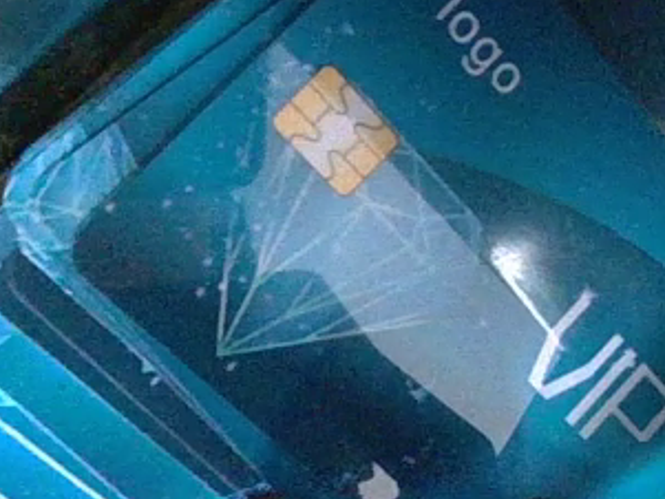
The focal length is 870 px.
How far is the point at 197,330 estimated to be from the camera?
3.47 inches

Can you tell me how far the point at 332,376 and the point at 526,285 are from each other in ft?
0.078

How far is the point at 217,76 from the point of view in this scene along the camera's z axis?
0.085 m

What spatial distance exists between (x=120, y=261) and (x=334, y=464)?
0.032 meters

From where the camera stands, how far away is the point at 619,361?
100 mm

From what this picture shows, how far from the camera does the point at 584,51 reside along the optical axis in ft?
0.303

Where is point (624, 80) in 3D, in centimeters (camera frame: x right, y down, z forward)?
(3.2, -1.9, 9.3)

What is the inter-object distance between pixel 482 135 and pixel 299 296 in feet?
0.084

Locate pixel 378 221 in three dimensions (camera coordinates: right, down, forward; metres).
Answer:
(0.005, -0.003, 0.090)

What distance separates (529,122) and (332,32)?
2.3 centimetres

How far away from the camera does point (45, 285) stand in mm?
93

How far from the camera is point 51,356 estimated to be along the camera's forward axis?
0.096 m

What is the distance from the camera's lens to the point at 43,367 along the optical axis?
9.6cm

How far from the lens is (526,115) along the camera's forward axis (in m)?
0.092

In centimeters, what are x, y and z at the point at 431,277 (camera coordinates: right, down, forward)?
(1.1, 0.3, 9.3)

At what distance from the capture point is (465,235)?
9.3 cm

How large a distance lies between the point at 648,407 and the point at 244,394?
0.049 meters
